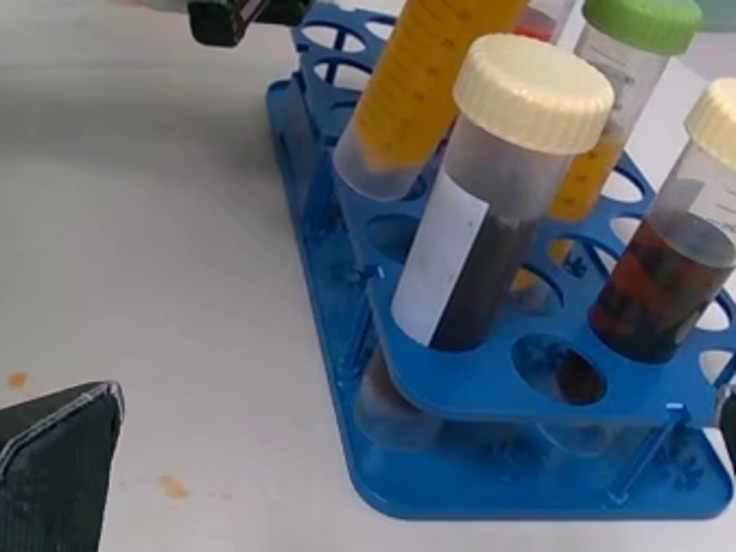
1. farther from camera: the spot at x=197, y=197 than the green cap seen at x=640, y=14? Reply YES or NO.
YES
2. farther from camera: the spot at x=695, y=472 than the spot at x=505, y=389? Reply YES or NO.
YES
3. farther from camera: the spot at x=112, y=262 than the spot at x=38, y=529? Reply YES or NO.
YES
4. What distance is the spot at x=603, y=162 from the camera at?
roughly 30.0 centimeters
